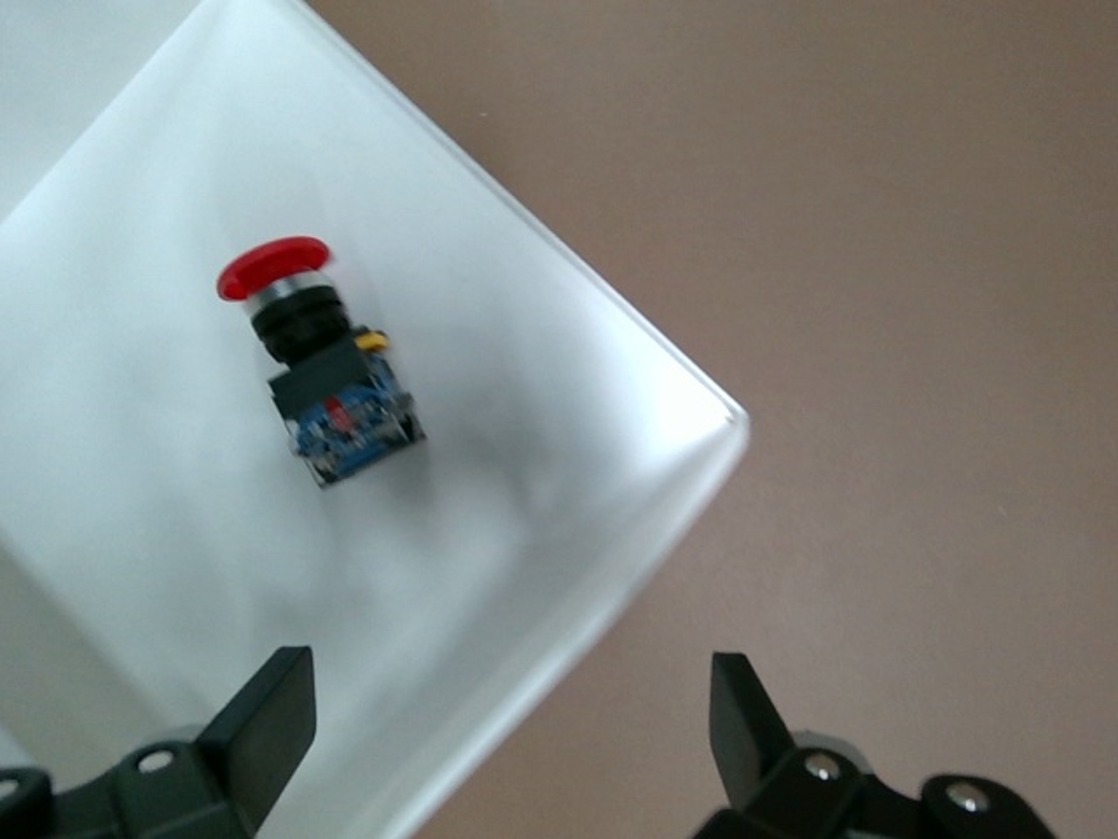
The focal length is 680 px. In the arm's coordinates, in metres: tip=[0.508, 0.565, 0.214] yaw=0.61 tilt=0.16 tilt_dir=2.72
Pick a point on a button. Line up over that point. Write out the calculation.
Button: at (318, 366)
Where the gripper would land: (548, 596)
Offset right in the image ~ -0.071 m
Offset up in the image ~ 0.080 m
Image right, in the arm's axes = (cos(yaw), sin(yaw)) = (cos(0.61), sin(0.61)) = (0.820, 0.573)
Image up, in the arm's axes = (-sin(yaw), cos(yaw)) = (-0.573, 0.820)
Move = offset right * image right + offset up * image up = -0.071 * (0.820, 0.573) + 0.080 * (-0.573, 0.820) = (-0.104, 0.025) m
Goal = tip + move = (0.508, 0.565) + (-0.104, 0.025) = (0.404, 0.590) m
Distance to move = sqrt((-0.104)**2 + 0.025**2) = 0.107 m
Lined up already (within 0.02 m)? 0.107 >= 0.02, so no
